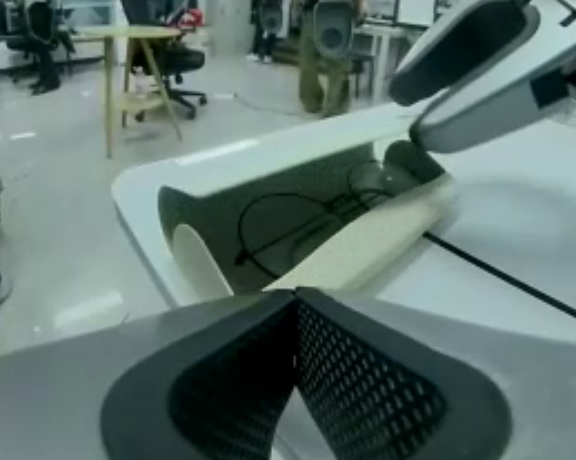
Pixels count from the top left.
1. Estimate how far pixel (x=74, y=252) lies from the case at pixel (x=356, y=247) in the physical scene.
About 141.9cm.
2. Compare the depth of pixel (x=74, y=252) and the case at pixel (x=356, y=247); which is closer to the camera?
The case at pixel (x=356, y=247).
3. Pixel (x=465, y=178) farther than pixel (x=399, y=394) by?
About 15.7cm.
4. Need the closer of pixel (x=270, y=92) and pixel (x=485, y=205) to the camera.
Pixel (x=485, y=205).
5. I need to know which of pixel (x=47, y=61) and pixel (x=323, y=130) is farther from the camera.
Pixel (x=47, y=61).
6. Based on this photo, what's the distance between pixel (x=465, y=178) and pixel (x=270, y=92)?
About 322.6cm.
